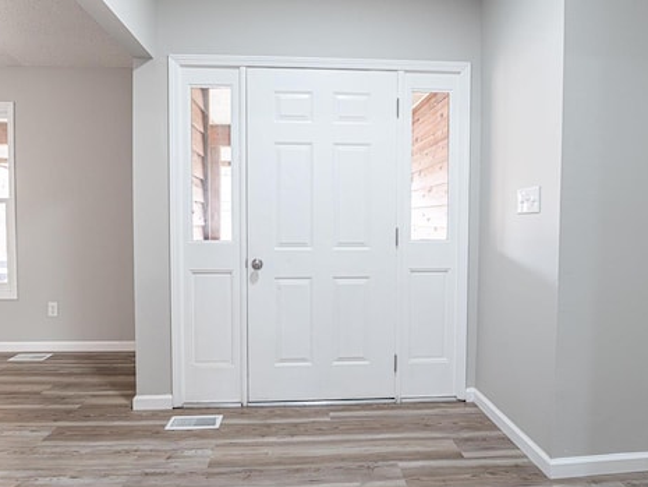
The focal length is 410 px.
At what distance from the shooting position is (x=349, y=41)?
2489mm

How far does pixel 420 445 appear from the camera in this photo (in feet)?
7.16

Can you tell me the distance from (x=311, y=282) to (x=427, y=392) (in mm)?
1054

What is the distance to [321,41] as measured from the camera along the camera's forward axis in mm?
2475

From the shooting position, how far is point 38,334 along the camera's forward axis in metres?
3.67

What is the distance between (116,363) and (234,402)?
1403mm

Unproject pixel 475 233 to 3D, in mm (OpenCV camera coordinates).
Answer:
(978, -65, 2629)

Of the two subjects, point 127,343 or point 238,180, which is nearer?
point 238,180

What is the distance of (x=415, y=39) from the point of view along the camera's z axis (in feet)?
8.26

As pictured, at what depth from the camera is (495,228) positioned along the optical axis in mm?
2415

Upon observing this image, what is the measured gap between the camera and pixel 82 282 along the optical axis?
3.65 metres

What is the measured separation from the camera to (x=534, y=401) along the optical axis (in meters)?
2.04

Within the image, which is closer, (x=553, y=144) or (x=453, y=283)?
(x=553, y=144)

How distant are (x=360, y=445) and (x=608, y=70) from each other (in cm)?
216

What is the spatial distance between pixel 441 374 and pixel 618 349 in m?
1.06

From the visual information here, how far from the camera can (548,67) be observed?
186cm

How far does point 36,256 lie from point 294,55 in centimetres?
295

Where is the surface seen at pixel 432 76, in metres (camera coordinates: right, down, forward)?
(0.69, -1.06, 2.56)

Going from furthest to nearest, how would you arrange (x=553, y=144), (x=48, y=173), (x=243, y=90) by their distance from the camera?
1. (x=48, y=173)
2. (x=243, y=90)
3. (x=553, y=144)

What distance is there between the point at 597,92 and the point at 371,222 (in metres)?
1.32

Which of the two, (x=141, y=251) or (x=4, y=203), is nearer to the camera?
(x=141, y=251)

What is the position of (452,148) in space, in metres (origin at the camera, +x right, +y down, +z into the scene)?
(0.82, -0.61, 2.59)

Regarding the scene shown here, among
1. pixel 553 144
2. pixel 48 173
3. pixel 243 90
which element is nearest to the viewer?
pixel 553 144
